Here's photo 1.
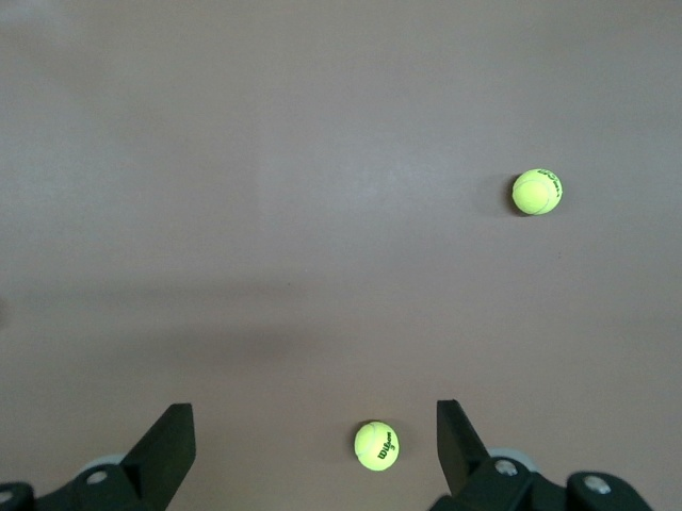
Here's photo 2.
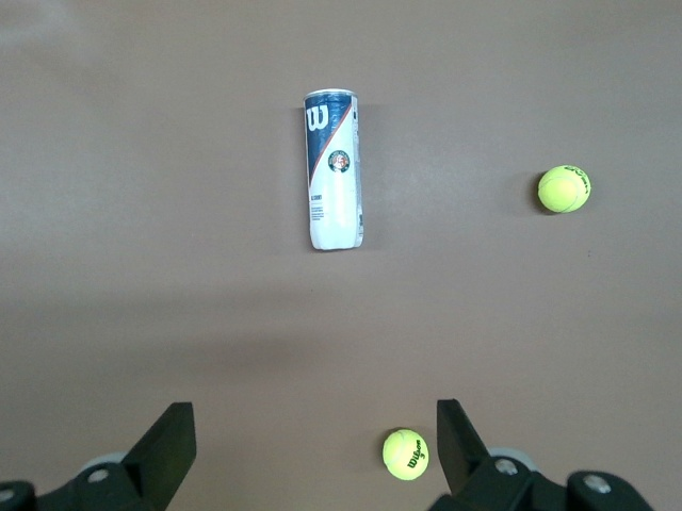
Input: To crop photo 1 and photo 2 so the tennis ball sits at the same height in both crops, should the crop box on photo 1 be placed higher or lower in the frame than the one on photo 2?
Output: lower
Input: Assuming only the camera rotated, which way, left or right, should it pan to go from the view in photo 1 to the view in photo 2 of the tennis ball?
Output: left
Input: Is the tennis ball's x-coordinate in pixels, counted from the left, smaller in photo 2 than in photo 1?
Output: no
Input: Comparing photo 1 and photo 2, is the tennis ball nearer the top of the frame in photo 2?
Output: yes
